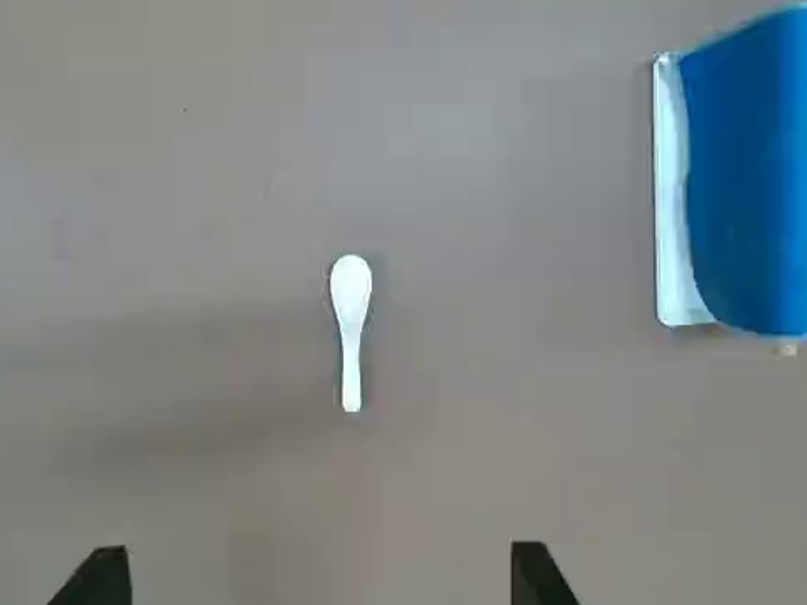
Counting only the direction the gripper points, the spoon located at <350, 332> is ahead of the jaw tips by 43 cm.
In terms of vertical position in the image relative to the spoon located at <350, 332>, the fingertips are further down.
